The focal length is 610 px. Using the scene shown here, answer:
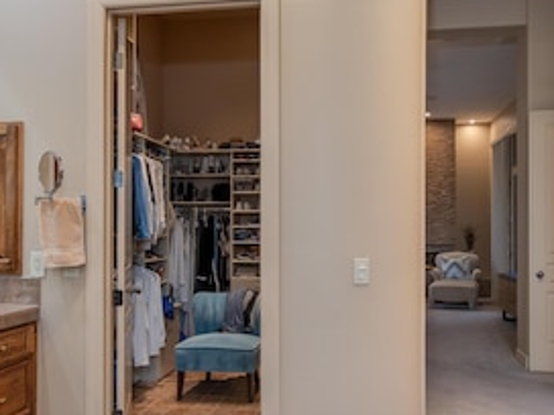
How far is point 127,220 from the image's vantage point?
136 inches

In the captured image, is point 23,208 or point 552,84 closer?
point 23,208

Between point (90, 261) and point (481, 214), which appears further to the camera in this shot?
point (481, 214)

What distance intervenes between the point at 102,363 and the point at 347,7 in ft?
7.09

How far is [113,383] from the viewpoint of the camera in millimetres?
3159

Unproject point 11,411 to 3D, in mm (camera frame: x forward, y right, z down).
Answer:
(2866, -1281, 986)

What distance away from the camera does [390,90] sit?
10.1ft

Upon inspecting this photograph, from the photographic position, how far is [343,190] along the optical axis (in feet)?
9.68

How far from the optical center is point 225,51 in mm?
6626

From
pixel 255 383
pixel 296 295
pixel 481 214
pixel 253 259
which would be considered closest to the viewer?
pixel 296 295

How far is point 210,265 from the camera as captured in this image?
235 inches

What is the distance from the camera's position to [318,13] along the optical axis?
117 inches

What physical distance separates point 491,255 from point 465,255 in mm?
1254

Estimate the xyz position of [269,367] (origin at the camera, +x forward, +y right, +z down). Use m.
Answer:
(2.93, -0.04, 0.78)

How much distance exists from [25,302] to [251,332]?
7.24ft

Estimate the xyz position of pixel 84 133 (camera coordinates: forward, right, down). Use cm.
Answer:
(310, -100, -38)

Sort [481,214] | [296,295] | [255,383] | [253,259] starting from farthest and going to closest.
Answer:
[481,214]
[253,259]
[255,383]
[296,295]

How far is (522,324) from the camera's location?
609cm

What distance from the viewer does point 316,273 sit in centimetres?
294

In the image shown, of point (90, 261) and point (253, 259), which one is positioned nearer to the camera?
point (90, 261)

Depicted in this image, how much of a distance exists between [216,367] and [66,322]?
1661 mm

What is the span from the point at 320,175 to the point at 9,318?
1639 millimetres

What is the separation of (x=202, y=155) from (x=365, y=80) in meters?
3.29
